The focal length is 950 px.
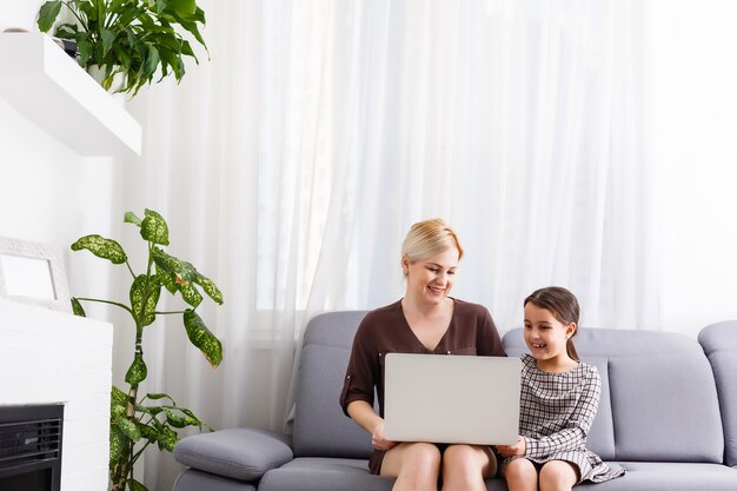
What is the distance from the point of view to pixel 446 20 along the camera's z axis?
12.3ft

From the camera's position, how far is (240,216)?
370cm

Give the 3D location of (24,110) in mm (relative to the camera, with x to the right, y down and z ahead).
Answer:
(-951, -374, 2629)

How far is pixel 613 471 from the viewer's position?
2.80m

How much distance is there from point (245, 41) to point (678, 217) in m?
1.87

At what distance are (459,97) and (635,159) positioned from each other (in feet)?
2.39

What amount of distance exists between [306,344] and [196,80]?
113 centimetres

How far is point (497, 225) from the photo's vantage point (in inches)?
146

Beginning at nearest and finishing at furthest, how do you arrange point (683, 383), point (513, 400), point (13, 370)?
point (13, 370) < point (513, 400) < point (683, 383)

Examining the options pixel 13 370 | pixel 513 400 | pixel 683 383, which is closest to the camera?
pixel 13 370

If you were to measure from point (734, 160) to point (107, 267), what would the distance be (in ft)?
8.27

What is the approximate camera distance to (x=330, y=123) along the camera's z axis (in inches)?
148

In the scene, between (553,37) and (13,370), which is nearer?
(13,370)

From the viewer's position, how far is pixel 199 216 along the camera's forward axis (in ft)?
12.2

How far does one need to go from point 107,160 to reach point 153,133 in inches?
8.8

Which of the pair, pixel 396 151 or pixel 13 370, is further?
pixel 396 151

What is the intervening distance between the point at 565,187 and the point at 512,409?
4.90ft

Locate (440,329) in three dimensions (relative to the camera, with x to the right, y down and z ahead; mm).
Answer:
(217, 251, 2859)

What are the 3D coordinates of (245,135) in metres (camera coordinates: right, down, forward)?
(-0.48, -0.43, 3.73)

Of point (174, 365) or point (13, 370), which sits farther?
point (174, 365)

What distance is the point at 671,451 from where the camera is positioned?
325cm

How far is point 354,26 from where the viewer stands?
3764mm

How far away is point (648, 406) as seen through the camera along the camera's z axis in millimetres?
3324
